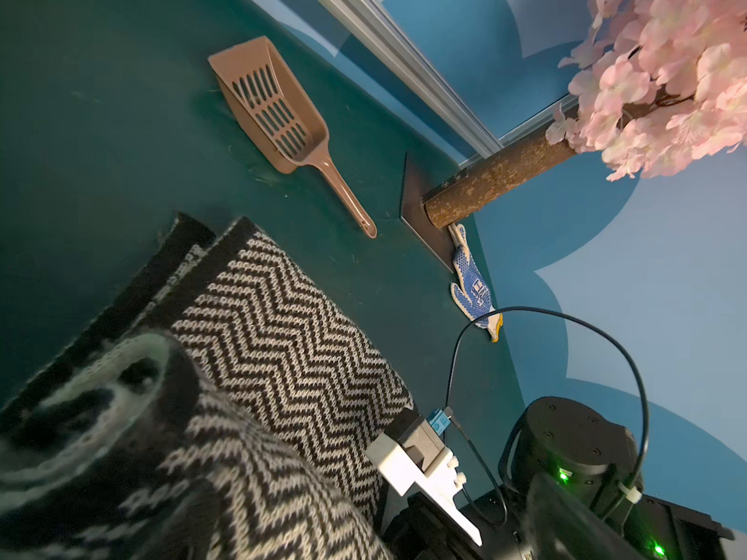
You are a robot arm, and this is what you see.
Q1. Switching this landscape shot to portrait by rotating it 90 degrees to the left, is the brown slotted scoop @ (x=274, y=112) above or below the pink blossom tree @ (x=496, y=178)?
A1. Below.

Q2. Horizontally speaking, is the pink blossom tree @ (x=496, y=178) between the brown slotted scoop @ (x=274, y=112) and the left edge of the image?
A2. No.

